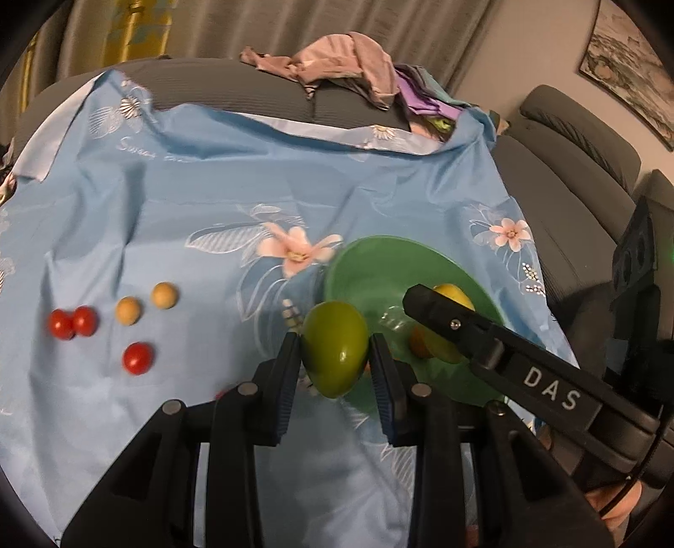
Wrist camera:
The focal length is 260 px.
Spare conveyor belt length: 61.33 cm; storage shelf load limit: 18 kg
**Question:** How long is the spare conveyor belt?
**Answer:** The spare conveyor belt is 61.33 cm long.

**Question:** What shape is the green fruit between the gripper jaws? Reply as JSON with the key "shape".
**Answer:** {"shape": "oval"}

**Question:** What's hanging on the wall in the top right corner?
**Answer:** It's a framed picture.

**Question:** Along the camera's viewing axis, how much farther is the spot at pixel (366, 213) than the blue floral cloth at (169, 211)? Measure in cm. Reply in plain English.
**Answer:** From the viewpoint, the spot at pixel (366, 213) is farther than the blue floral cloth at (169, 211) by approximately 15.1 centimetres.

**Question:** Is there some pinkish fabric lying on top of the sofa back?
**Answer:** Yes, a pinkish piece of fabric is draped over the sofa back.

